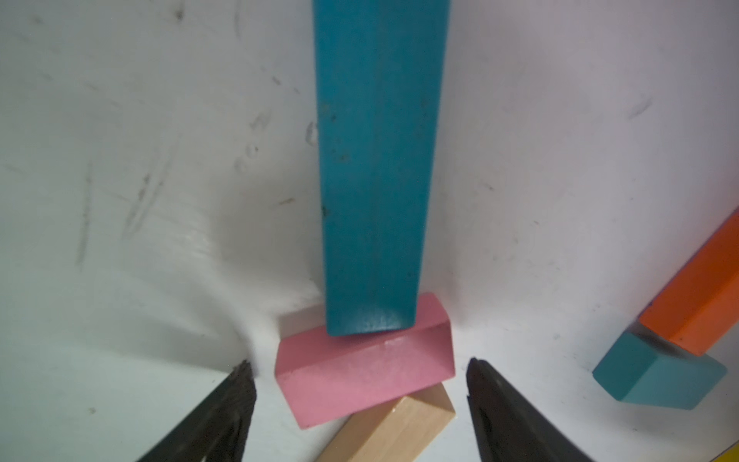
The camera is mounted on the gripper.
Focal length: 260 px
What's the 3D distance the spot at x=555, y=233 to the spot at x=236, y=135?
Approx. 11.0 cm
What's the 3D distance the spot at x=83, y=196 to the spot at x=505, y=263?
Approx. 13.1 cm
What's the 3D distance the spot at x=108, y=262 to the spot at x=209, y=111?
Approx. 5.2 cm
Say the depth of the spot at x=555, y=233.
Approx. 9.5 cm
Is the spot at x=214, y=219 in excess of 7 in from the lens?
No
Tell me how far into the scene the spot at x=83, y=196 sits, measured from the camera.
Approx. 6.7 cm
